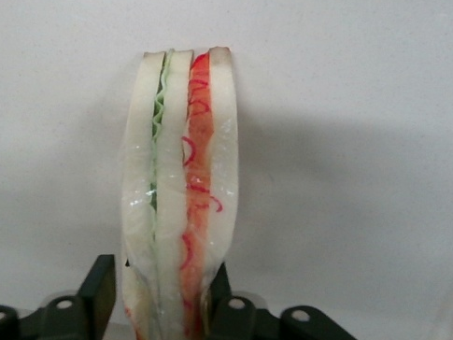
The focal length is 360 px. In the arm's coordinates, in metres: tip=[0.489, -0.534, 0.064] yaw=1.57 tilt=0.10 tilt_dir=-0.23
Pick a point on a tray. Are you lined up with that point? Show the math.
Tray: at (0, 115)
Going straight down, the gripper lands at: (162, 273)
Offset right in the image ≈ -0.097 m
Offset up in the image ≈ 0.064 m
Image right, in the arm's axes = (cos(yaw), sin(yaw)) = (cos(1.57), sin(1.57)) = (0.001, 1.000)
Image up, in the arm's axes = (-sin(yaw), cos(yaw)) = (-1.000, 0.001)
Move = offset right · image right + offset up · image up = -0.097 · (0.001, 1.000) + 0.064 · (-1.000, 0.001) = (-0.064, -0.097) m
Target = tip + move = (0.489, -0.534) + (-0.064, -0.097) = (0.425, -0.631) m
Length of the move = √((-0.064)² + (-0.097)²) = 0.116 m
Lined up (within 0.02 m)? 0.116 ≥ 0.02, so no
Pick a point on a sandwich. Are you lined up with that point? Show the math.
Sandwich: at (182, 198)
Going straight down, the gripper lands at: (162, 273)
Offset right in the image ≈ 0.010 m
Offset up in the image ≈ 0.043 m
Image right, in the arm's axes = (cos(yaw), sin(yaw)) = (cos(1.57), sin(1.57)) = (0.001, 1.000)
Image up, in the arm's axes = (-sin(yaw), cos(yaw)) = (-1.000, 0.001)
Move = offset right · image right + offset up · image up = 0.010 · (0.001, 1.000) + 0.043 · (-1.000, 0.001) = (-0.043, 0.010) m
Target = tip + move = (0.489, -0.534) + (-0.043, 0.010) = (0.446, -0.524) m
Length of the move = √((-0.043)² + 0.010²) = 0.044 m
Lined up (within 0.02 m)? 0.044 ≥ 0.02, so no
